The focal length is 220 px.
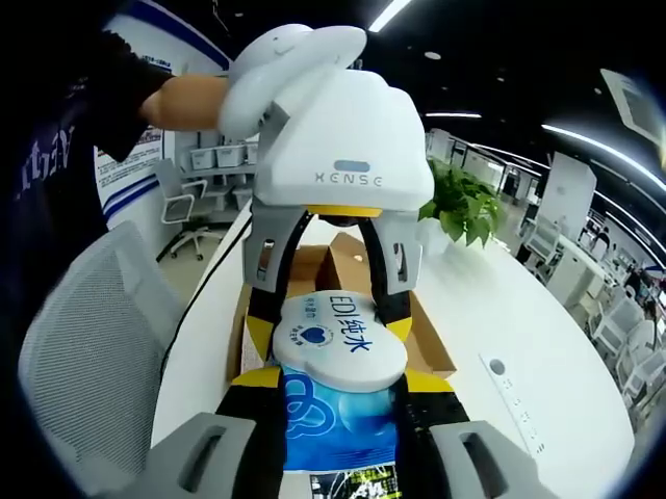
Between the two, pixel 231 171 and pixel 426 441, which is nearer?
pixel 426 441

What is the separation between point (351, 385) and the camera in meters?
0.089

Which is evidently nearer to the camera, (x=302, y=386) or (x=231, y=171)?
(x=302, y=386)

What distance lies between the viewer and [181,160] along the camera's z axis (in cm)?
167.0

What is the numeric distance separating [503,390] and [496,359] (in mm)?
77

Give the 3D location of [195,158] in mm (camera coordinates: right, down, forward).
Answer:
(-1631, -1201, 1785)

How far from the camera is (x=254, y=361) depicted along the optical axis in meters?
0.233

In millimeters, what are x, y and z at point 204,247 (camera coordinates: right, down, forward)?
(-1403, -200, 1894)

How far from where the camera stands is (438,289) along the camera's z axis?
0.523 m

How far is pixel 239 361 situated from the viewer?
23.7 centimetres

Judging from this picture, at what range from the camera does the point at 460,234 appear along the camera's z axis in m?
0.568

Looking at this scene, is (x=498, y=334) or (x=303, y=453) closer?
(x=303, y=453)

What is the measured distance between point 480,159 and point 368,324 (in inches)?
270.74

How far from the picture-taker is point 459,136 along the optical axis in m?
4.873

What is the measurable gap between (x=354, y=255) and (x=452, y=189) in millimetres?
340

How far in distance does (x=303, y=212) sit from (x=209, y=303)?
14.43 inches

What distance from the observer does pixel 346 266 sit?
412 millimetres
